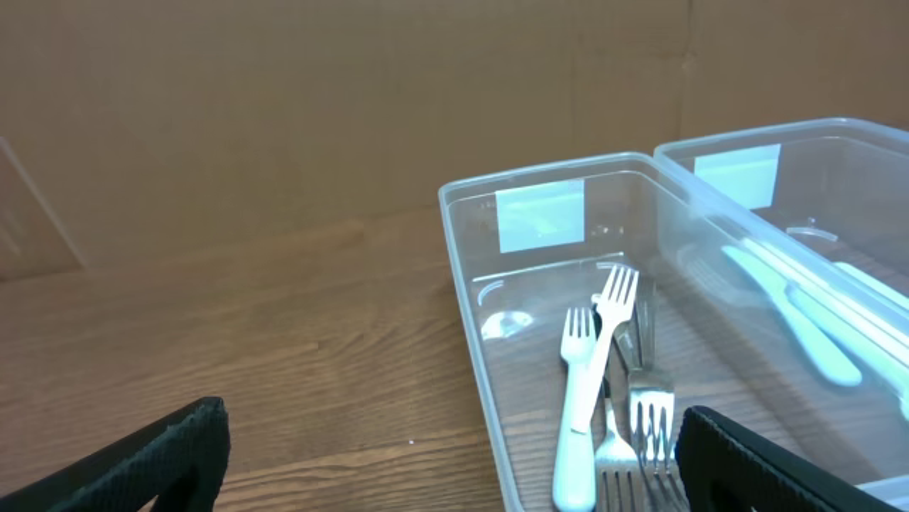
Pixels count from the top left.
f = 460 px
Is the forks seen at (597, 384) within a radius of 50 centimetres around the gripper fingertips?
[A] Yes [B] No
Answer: A
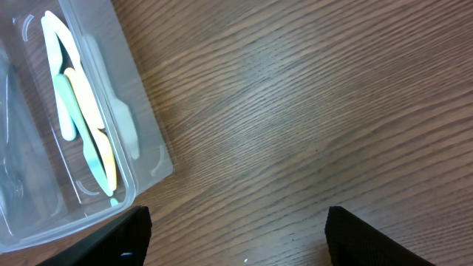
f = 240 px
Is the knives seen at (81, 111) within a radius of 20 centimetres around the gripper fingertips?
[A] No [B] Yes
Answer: A
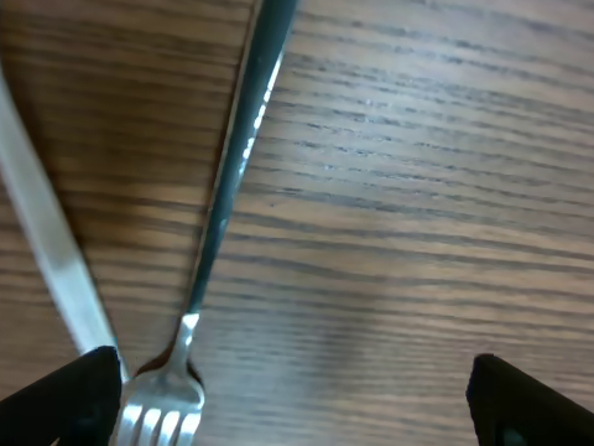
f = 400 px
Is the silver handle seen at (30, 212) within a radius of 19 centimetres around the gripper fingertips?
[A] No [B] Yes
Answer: B
